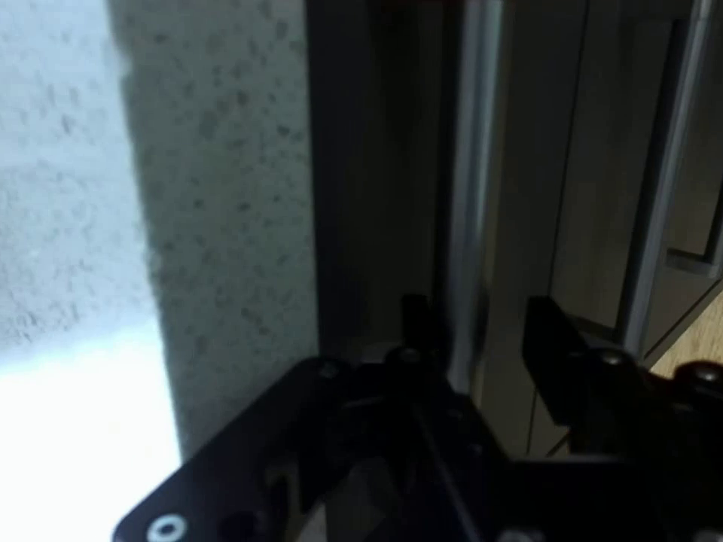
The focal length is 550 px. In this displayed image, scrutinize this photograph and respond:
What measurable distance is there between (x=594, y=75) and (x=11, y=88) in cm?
19.8

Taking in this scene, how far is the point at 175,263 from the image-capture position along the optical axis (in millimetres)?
96

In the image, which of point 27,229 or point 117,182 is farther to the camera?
point 27,229

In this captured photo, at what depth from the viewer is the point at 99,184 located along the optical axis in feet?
0.324

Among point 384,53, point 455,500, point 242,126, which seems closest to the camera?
point 455,500

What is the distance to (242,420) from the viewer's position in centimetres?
10.3

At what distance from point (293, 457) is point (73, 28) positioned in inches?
3.11

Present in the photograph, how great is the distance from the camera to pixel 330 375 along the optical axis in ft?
0.387

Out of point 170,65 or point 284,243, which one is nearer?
point 170,65

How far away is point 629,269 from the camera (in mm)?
267

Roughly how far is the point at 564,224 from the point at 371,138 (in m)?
0.133

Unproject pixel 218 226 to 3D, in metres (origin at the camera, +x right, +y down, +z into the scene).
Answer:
(-0.026, -0.008, 0.100)

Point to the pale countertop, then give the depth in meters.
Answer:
(230, 188), 0.099 meters

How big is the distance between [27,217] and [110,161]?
0.063 meters

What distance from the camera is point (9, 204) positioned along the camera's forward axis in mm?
149

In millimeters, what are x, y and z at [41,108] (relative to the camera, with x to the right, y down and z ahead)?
(-62, -32, 109)

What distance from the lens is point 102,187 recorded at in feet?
0.321

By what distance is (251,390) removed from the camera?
0.116 m
